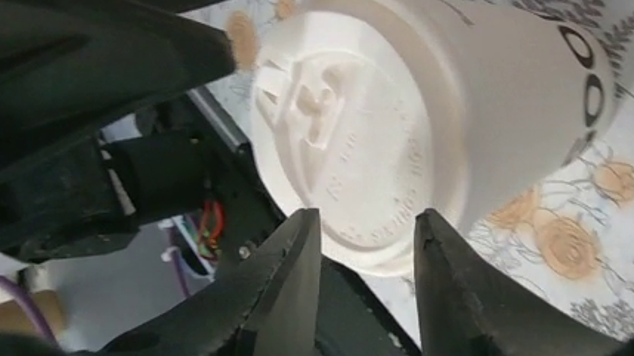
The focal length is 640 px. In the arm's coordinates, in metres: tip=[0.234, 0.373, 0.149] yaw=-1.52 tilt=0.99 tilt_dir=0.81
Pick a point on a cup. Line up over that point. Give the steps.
Cup: pixel (430, 98)
Where the gripper would land: (460, 183)
Error right in the picture ≈ -0.002 m
Error up in the picture ≈ 0.024 m
Picture right, in the arm's axes = (cos(yaw), sin(yaw)) = (cos(-1.52), sin(-1.52)) = (0.051, -0.999)
Picture up, in the arm's axes = (-sin(yaw), cos(yaw)) = (0.999, 0.051)
Move = error right × picture right + error up × picture up = -0.002 × (0.051, -0.999) + 0.024 × (0.999, 0.051) = (0.024, 0.003) m
Target = tip + move = (0.234, 0.373) + (0.024, 0.003) = (0.258, 0.376) m
Length of the move = √(0.024² + 0.003²) = 0.024 m
Lined up to begin with (within 0.02 m)? 0.024 ≥ 0.02, so no
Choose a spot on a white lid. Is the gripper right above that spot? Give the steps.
White lid: pixel (339, 117)
Where the gripper would land: (460, 183)
Error right in the picture ≈ -0.035 m
Error up in the picture ≈ 0.015 m
Picture right, in the arm's axes = (cos(yaw), sin(yaw)) = (cos(-1.52), sin(-1.52)) = (0.051, -0.999)
Picture up, in the arm's axes = (-sin(yaw), cos(yaw)) = (0.999, 0.051)
Move = error right × picture right + error up × picture up = -0.035 × (0.051, -0.999) + 0.015 × (0.999, 0.051) = (0.013, 0.036) m
Target = tip + move = (0.234, 0.373) + (0.013, 0.036) = (0.247, 0.409) m
Length of the move = √(0.013² + 0.036²) = 0.038 m
Lined up (within 0.02 m)? 0.038 ≥ 0.02, so no
